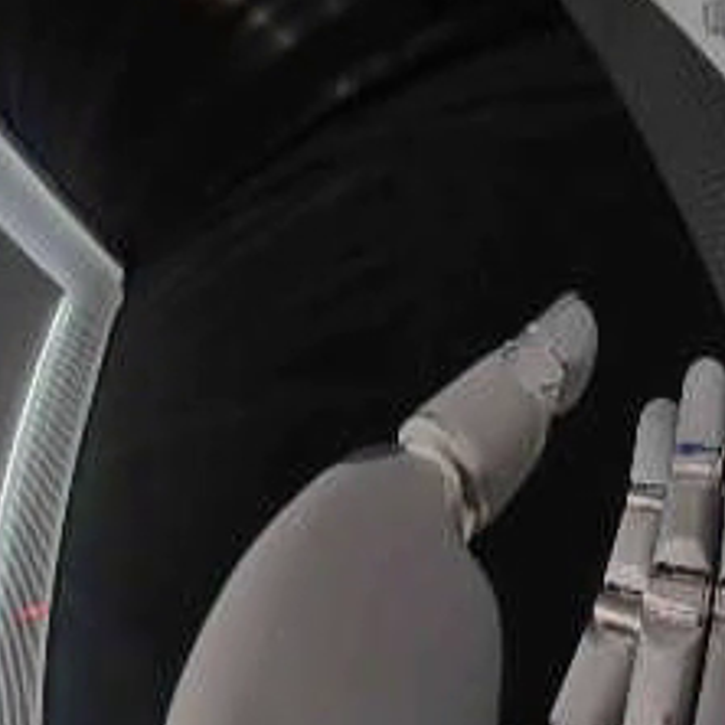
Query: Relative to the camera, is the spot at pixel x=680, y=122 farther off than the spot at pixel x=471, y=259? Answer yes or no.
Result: no
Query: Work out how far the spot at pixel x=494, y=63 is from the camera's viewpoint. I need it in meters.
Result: 0.804 m
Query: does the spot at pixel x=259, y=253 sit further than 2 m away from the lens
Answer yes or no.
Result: no
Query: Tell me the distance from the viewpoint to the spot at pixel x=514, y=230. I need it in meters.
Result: 0.616 m
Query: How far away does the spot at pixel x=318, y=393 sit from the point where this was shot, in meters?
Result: 0.688 m
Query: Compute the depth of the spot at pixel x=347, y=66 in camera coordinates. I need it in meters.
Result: 0.980 m
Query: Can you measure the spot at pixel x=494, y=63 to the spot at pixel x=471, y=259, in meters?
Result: 0.399 m
